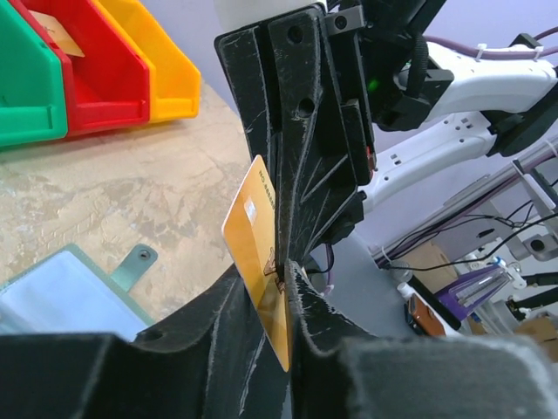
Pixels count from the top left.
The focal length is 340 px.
Of the point at (57, 58) and the point at (396, 57), the shallower in depth is the point at (396, 57).
The camera's distance to the point at (384, 24) comes out to 22.0 centimeters.
The Euclidean distance from the point at (510, 124) to the point at (115, 152) measures 48.0 centimeters.
Of the point at (17, 264) and the point at (510, 124), the one with the larger depth is the point at (510, 124).
The point at (461, 122) lies at roughly 45.0 centimeters from the camera.
The depth of the point at (115, 152) is 39.3 centimeters.
The distance from the point at (17, 264) to the point at (384, 24) is 31.0 centimeters.
